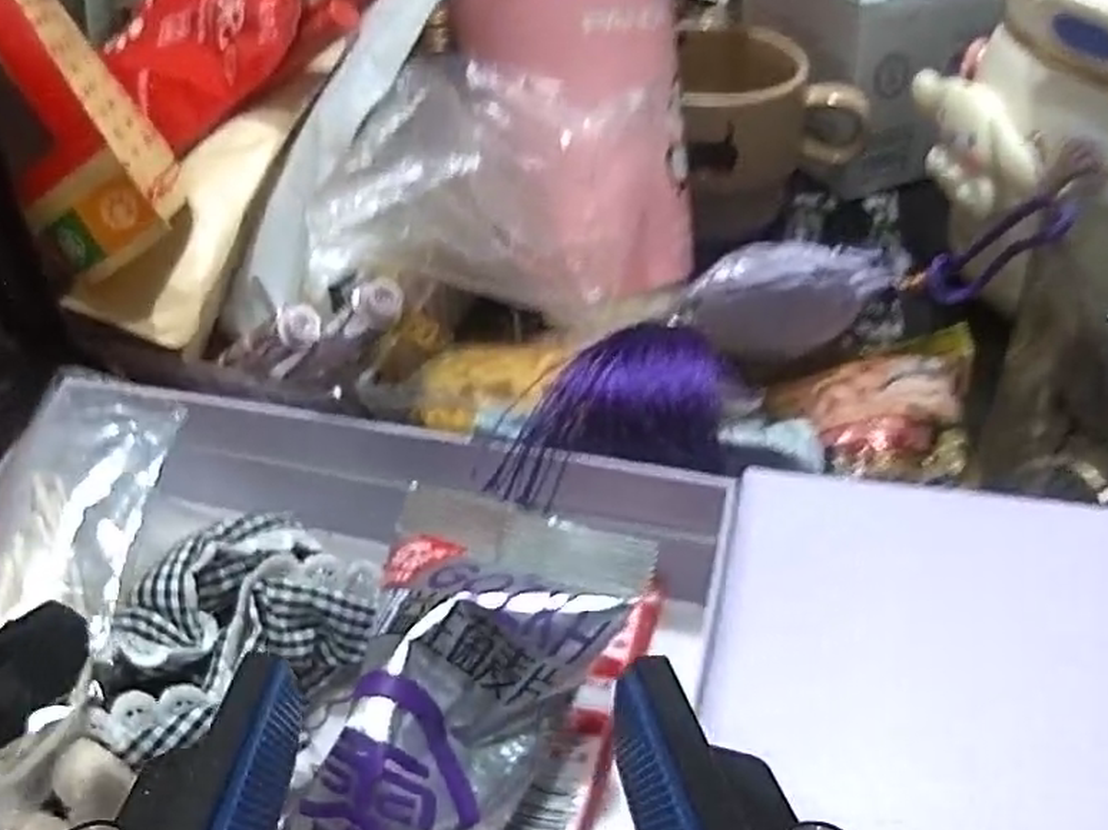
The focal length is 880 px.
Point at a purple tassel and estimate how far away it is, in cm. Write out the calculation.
Position in the image: (644, 392)
Edges: (521, 428), (729, 390)
Apparent size = √((729 - 521)² + (428 - 390)²) = 211 px
Real size ≈ 5.5 cm
Distance = focal length × real size / apparent size = 880 × 5.5 / 211 = 22.9 cm
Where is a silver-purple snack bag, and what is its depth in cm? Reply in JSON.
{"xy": [501, 600], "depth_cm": 17.6}
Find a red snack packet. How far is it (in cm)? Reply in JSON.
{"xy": [215, 25], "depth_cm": 33.5}
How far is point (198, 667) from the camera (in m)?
0.208
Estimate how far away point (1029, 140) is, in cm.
24.3
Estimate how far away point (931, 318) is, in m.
0.282
